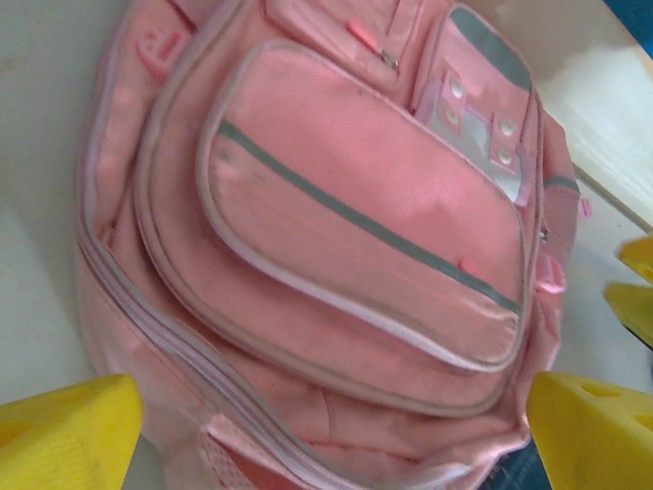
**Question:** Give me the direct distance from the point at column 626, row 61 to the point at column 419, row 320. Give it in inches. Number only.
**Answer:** 16.4

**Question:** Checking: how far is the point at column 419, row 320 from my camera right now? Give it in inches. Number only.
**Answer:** 8.4

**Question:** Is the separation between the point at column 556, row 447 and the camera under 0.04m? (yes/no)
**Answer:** no

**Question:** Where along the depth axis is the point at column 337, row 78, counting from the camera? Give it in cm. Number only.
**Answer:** 24.1

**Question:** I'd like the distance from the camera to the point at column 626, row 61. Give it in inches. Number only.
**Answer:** 16.7

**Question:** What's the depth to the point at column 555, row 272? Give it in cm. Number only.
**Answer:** 31.7

